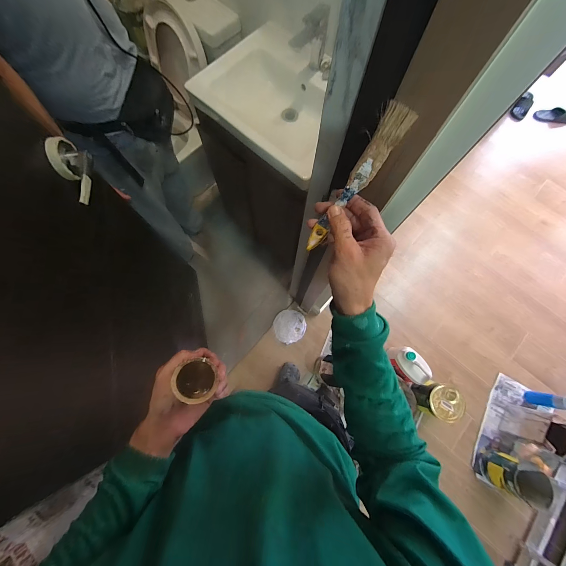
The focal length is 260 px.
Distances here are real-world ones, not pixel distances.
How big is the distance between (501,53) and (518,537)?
1994 mm

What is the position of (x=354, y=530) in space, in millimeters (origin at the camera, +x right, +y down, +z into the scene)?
(71, 245, 258)

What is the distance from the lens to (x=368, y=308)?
0.987ft

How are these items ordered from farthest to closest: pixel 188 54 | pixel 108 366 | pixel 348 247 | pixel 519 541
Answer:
pixel 519 541, pixel 188 54, pixel 108 366, pixel 348 247

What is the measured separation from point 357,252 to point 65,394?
24.83 inches

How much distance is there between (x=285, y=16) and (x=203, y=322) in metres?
1.405

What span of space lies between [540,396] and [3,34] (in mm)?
2352

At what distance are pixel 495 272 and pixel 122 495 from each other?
2.143 metres

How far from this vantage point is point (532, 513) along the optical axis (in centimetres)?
123.5

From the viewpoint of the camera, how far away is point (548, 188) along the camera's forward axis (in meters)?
1.896

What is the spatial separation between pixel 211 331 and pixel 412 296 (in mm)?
1232

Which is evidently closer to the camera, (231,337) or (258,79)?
(258,79)

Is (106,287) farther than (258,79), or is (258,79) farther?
(258,79)

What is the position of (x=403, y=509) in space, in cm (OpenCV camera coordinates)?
(12.4, 23.2, 26.6)

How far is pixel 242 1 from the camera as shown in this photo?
1041 millimetres

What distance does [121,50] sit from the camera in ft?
2.379

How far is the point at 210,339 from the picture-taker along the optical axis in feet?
5.087

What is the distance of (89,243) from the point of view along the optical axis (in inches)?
23.55

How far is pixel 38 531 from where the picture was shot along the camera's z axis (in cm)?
37.4

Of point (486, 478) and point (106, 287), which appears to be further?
point (486, 478)

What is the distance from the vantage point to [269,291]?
1.596m

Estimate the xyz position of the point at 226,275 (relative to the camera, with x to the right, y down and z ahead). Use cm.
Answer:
(-35.1, -4.4, 161.3)

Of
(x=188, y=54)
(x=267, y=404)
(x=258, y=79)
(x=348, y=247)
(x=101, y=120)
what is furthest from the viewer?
(x=188, y=54)
